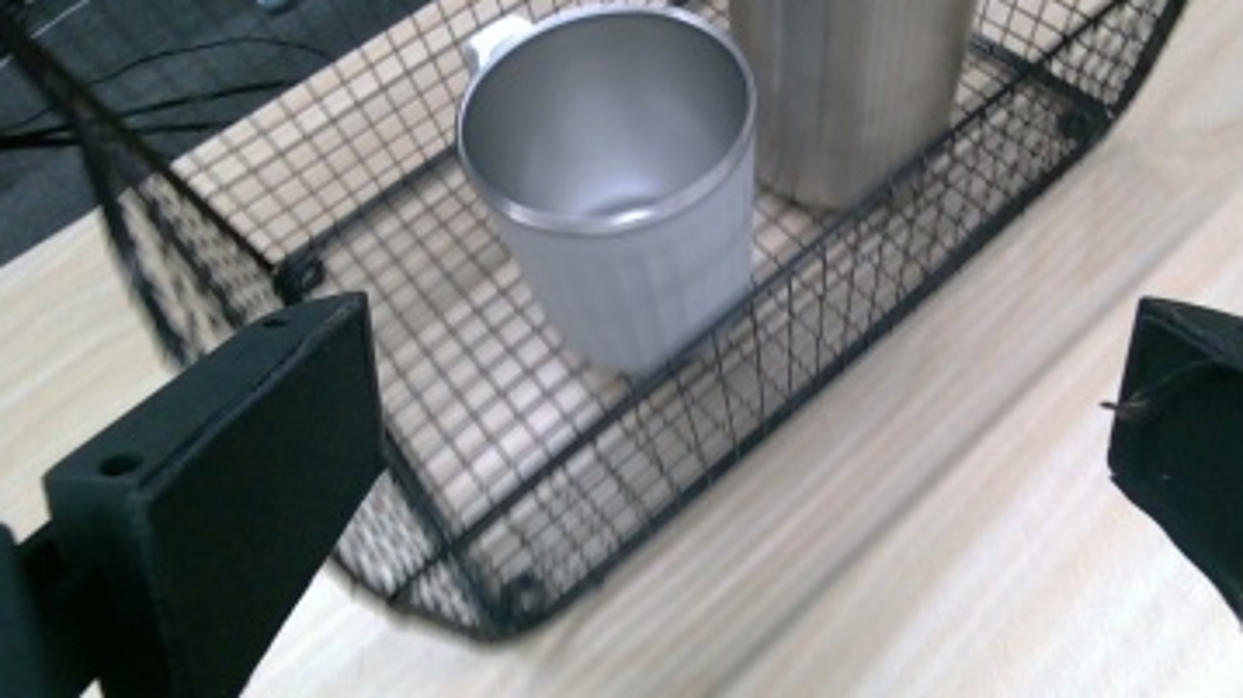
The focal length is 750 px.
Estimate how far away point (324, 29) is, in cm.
137.8
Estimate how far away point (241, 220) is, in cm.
36.7
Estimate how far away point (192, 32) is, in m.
1.43
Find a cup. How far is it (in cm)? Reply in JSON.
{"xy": [609, 98], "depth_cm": 26.5}
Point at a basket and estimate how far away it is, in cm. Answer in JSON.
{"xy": [296, 192], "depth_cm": 37.1}
